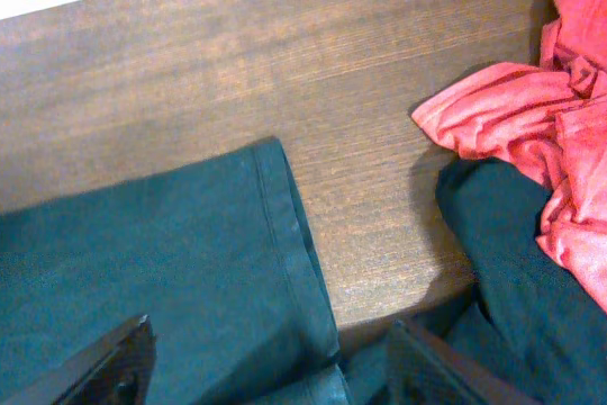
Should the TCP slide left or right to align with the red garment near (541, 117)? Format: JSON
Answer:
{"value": "right"}
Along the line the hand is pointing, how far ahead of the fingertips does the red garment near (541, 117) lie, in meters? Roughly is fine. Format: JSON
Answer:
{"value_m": 0.21}
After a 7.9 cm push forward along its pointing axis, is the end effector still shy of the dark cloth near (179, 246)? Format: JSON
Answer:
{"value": true}
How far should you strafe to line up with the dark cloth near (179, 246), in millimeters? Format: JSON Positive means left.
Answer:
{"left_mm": 75}
